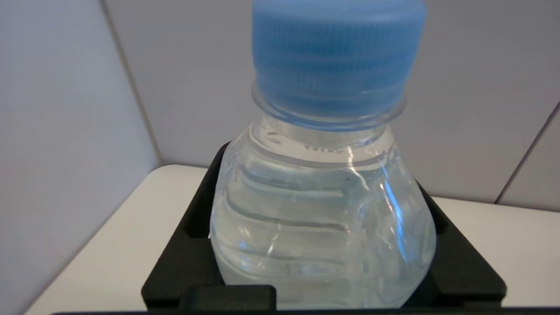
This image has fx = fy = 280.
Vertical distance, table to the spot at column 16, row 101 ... 14.4 cm
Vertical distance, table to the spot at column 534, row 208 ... 0.0 cm
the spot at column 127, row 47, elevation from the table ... 15.3 cm
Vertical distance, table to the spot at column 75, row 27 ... 17.9 cm
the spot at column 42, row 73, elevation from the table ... 15.5 cm
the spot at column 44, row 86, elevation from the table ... 14.6 cm
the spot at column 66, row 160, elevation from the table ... 8.3 cm
